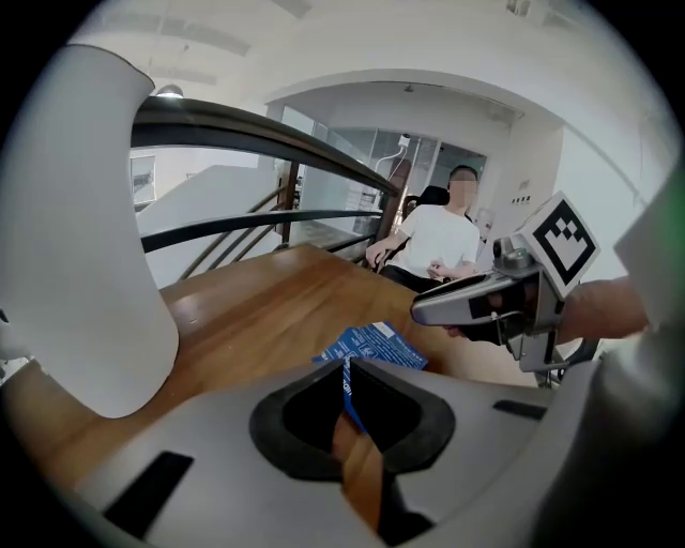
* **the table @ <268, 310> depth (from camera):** 20 cm
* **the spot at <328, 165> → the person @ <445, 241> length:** 76 cm
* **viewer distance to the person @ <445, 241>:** 85 cm
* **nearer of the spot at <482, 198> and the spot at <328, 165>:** The spot at <328, 165>
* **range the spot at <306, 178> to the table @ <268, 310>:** 407 cm
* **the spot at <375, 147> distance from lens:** 286 cm
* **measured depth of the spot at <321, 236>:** 316 cm
